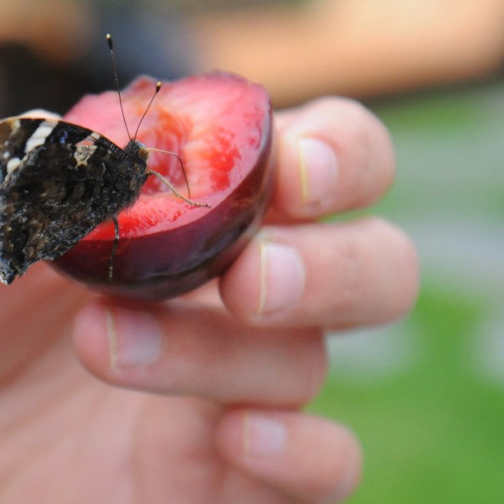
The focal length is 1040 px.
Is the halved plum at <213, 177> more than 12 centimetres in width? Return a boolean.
False
